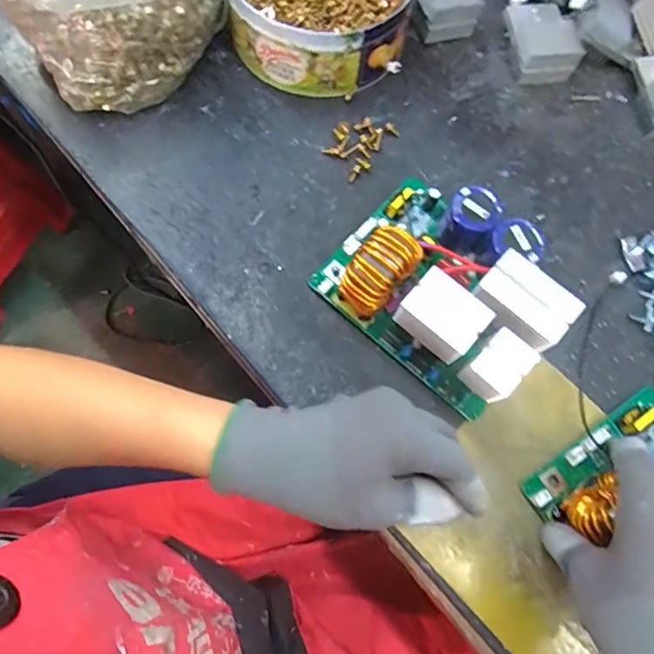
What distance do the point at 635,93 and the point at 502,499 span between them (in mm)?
362

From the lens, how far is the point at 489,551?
1.107ft

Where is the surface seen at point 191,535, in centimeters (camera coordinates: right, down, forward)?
(-11.6, 17.8, 45.2)

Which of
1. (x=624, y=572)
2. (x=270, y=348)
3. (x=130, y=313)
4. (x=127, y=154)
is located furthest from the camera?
(x=130, y=313)

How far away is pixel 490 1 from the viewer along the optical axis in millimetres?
469

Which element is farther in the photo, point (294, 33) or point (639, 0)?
point (639, 0)

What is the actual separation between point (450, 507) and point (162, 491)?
0.273 m

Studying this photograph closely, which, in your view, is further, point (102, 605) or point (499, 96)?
point (499, 96)

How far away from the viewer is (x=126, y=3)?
360 millimetres

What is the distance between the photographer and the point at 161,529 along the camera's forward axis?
1.480 feet

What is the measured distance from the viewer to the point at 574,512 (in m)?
0.319

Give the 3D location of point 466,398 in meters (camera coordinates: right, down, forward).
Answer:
(0.095, 0.049, 0.359)

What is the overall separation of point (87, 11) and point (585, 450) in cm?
44.3

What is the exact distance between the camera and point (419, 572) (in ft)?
1.117

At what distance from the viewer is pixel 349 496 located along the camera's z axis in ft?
0.871

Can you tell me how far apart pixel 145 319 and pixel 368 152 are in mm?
868

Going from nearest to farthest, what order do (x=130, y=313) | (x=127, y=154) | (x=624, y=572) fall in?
(x=624, y=572) < (x=127, y=154) < (x=130, y=313)

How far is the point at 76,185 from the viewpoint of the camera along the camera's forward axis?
3.609 feet

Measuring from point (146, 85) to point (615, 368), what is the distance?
1.342ft

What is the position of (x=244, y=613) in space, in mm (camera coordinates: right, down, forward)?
(-69, 238, 439)

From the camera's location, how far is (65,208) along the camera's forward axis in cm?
112.6

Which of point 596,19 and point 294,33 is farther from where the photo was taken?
point 596,19

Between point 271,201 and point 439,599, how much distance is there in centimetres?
30.1
